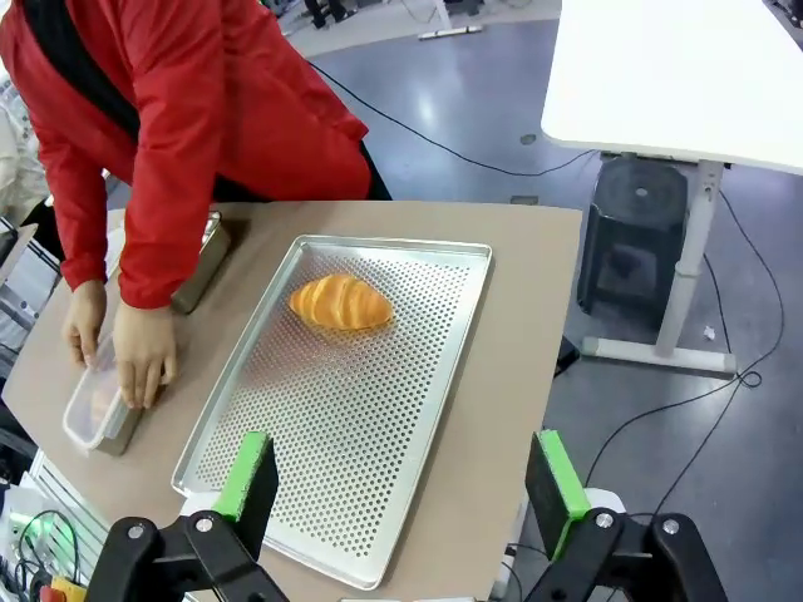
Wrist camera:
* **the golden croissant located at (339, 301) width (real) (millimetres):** 67
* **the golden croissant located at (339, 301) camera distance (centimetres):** 52.5
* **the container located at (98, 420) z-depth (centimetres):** 58.0
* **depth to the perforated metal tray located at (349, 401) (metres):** 0.498
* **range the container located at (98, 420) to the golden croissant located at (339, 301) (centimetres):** 44.2
